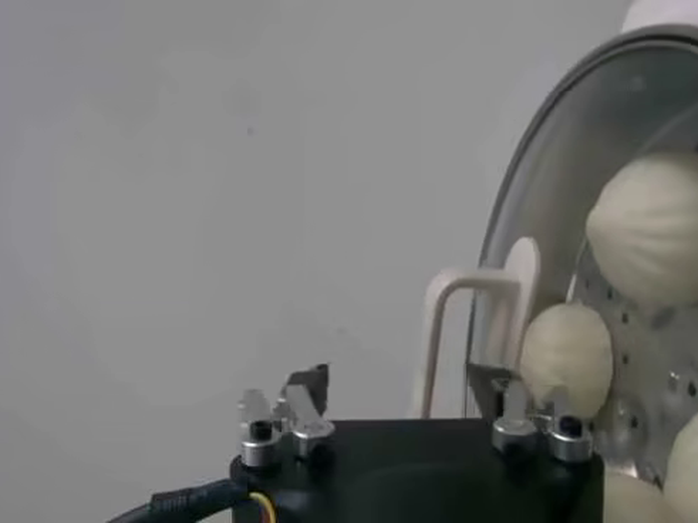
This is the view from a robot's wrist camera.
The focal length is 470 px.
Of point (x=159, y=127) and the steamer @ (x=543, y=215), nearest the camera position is the steamer @ (x=543, y=215).
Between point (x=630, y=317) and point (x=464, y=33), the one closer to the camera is point (x=630, y=317).
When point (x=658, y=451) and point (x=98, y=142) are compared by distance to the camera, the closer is point (x=658, y=451).
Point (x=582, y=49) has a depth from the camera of 55 centimeters.
